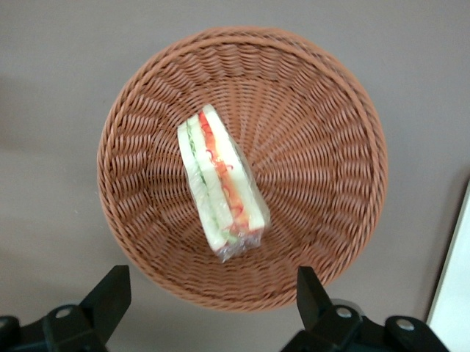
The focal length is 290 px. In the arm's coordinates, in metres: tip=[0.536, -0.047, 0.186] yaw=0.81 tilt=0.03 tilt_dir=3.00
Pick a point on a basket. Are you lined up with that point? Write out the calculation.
Basket: at (323, 146)
Where the gripper would land: (222, 236)
Gap right in the picture ≈ 0.109 m
Gap up in the picture ≈ 0.065 m
Picture right, in the arm's axes = (cos(yaw), sin(yaw)) = (cos(0.81), sin(0.81)) = (0.689, 0.724)
Picture up, in the arm's axes = (-sin(yaw), cos(yaw)) = (-0.724, 0.689)
Move = gap right · picture right + gap up · picture up = 0.109 · (0.689, 0.724) + 0.065 · (-0.724, 0.689) = (0.028, 0.124) m
Goal = tip + move = (0.536, -0.047) + (0.028, 0.124) = (0.564, 0.077) m
Length of the move = √(0.028² + 0.124²) = 0.127 m
Lined up (within 0.02 m)? 0.127 ≥ 0.02, so no
